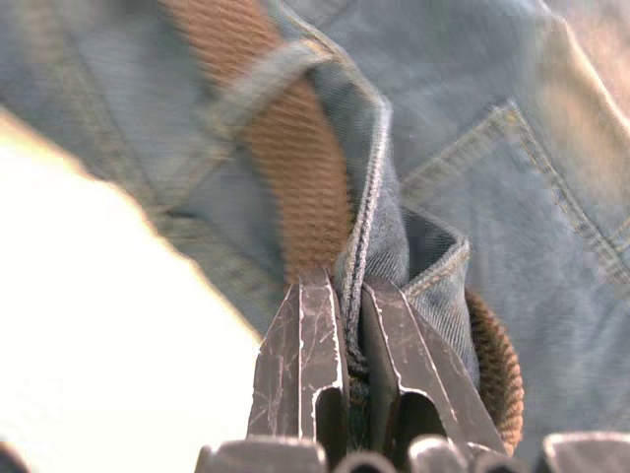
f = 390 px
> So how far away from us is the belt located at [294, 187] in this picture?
10.7 cm
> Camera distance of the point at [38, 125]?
12.5 cm
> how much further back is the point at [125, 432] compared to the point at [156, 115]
3.6 cm
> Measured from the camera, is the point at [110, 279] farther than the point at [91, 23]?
Yes
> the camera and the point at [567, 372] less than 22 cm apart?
Yes
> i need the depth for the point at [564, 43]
14.9 cm
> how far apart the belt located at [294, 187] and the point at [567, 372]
11.4 cm
